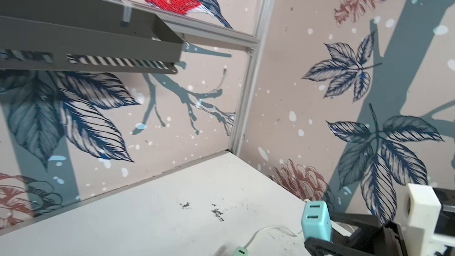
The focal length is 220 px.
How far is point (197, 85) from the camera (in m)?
0.695
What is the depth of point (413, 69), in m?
0.519
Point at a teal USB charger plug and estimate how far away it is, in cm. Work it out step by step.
Pixel: (315, 218)
Endpoints: (316, 201), (316, 238)
Span in pixels = 238 − 201 = 37 px
True span ≈ 4.1 cm
Depth = focal length × true span / span in pixels = 220 × 4.1 / 37 = 24.4 cm
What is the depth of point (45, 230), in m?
0.448
